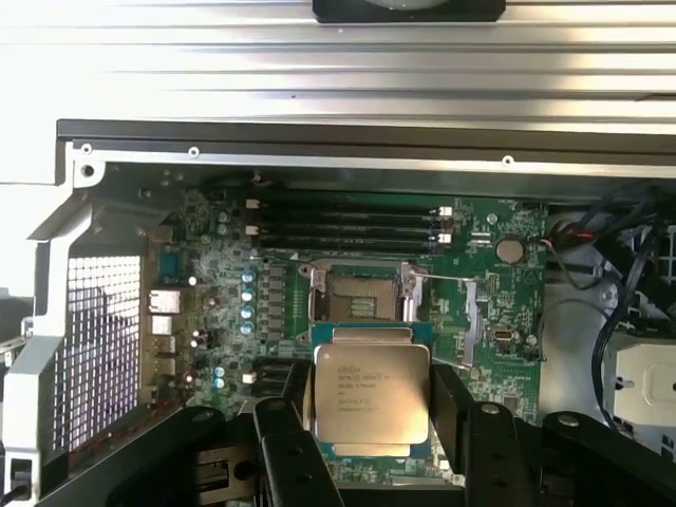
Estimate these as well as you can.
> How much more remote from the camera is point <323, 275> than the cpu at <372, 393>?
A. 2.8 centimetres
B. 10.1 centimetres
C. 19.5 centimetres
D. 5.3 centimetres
C.
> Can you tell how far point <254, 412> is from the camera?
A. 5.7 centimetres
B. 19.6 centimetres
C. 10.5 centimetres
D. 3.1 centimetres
C.
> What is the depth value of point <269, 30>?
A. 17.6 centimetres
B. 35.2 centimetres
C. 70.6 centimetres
B.
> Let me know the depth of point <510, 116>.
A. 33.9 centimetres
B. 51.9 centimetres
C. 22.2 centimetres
A.
